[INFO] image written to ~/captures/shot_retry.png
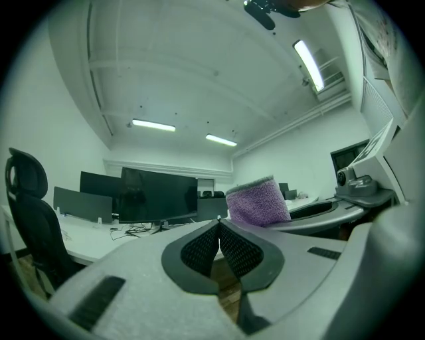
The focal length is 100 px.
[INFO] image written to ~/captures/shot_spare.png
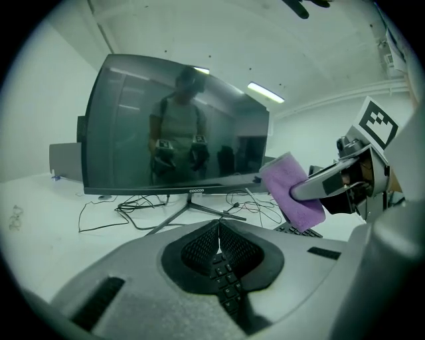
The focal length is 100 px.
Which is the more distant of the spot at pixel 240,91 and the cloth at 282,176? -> The spot at pixel 240,91
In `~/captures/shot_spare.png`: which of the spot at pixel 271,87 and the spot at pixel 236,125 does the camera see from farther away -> The spot at pixel 271,87
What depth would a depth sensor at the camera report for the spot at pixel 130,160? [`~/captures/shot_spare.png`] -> 0.19 m
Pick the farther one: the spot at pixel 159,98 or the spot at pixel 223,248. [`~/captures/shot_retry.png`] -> The spot at pixel 159,98
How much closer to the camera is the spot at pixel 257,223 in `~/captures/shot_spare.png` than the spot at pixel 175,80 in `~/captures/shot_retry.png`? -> 1.48 m
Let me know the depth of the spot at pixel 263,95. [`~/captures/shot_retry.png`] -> 2.22 m
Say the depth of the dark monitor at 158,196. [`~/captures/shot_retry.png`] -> 0.66 m
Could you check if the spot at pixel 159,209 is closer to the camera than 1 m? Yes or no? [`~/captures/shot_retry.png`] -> Yes
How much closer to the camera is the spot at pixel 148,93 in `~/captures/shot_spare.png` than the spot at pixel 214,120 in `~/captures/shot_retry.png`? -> 2.96 m
